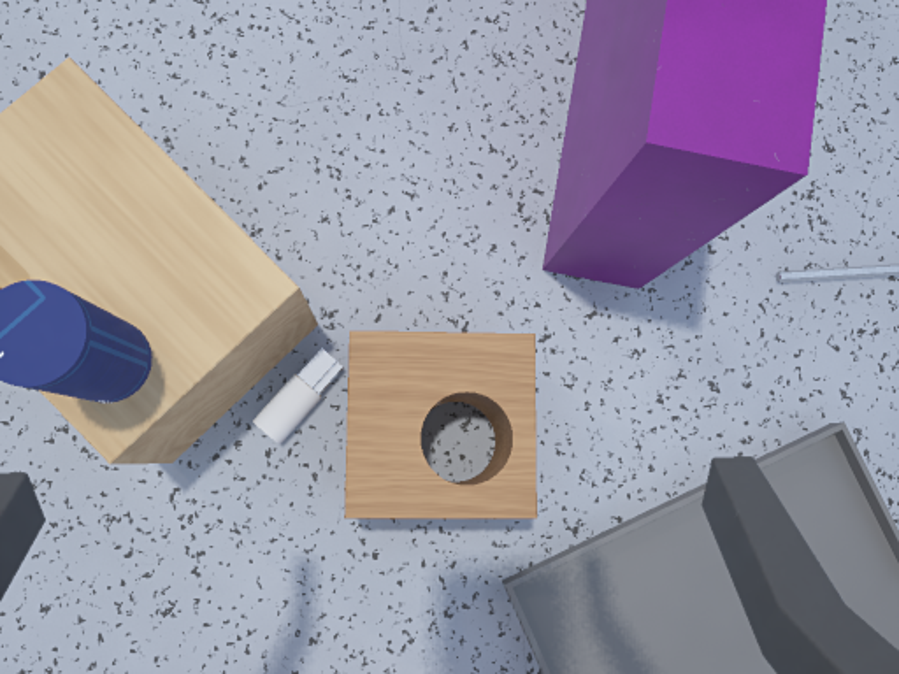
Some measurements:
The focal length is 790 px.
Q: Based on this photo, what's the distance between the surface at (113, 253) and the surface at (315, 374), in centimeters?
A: 9.4 cm.
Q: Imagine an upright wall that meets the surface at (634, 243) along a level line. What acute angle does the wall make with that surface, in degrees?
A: 0°.
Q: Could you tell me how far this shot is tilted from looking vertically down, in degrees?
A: 10°.
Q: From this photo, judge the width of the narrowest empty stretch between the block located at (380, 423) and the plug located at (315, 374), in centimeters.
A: 0.4 cm.
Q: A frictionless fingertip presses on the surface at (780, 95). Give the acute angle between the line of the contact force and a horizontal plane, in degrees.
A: 90°.
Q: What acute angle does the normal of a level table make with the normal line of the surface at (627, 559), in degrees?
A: 0°.
